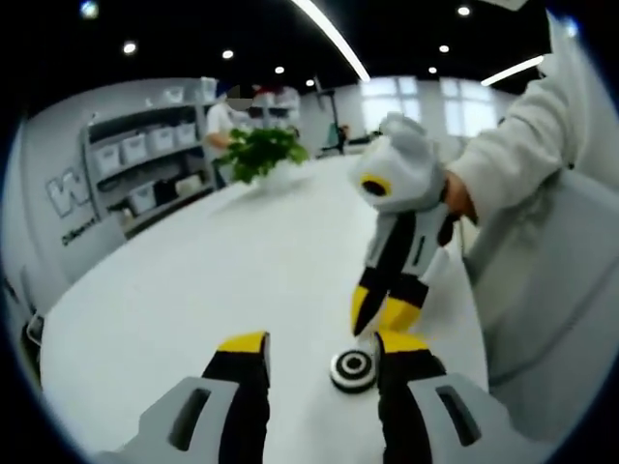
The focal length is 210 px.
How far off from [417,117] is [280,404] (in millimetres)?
5194

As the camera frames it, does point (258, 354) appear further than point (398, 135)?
No

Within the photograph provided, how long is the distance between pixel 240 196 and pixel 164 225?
1.269ft

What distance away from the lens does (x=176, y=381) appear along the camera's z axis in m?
0.146

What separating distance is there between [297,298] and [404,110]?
5.075 m

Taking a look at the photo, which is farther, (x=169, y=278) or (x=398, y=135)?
(x=169, y=278)

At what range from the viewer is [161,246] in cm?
51.8

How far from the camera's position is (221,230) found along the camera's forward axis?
53.3 centimetres

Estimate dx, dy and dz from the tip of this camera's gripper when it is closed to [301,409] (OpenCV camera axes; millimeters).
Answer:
(-17, 86, 13)

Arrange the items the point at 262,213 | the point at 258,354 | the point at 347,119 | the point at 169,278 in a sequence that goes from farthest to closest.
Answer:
the point at 347,119, the point at 262,213, the point at 169,278, the point at 258,354

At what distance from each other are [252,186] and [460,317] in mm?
1112

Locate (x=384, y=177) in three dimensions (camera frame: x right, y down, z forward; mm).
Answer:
(54, -49, 154)

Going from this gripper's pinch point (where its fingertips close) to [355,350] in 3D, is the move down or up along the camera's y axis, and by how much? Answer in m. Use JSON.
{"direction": "down", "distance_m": 0.040}

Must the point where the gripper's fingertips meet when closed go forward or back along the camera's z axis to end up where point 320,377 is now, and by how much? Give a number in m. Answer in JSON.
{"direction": "forward", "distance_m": 0.041}

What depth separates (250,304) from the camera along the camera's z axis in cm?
25.9

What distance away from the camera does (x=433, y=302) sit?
210 millimetres

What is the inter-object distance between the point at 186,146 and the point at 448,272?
238.4 centimetres

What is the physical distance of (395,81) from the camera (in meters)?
3.548

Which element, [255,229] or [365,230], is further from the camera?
[255,229]

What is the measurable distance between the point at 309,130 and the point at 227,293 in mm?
5191

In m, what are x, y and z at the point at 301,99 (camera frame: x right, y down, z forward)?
(-0.394, -3.511, 4.344)

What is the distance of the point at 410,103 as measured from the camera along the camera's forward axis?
12.016 feet

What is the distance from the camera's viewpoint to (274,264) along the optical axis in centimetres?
34.1

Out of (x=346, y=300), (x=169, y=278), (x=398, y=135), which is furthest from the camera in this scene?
(x=169, y=278)

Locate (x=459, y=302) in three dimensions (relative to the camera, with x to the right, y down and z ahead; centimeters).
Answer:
(17.3, 7.8, 19.7)

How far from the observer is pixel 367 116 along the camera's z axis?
13.644ft

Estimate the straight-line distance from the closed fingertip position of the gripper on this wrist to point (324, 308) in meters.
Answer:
0.125
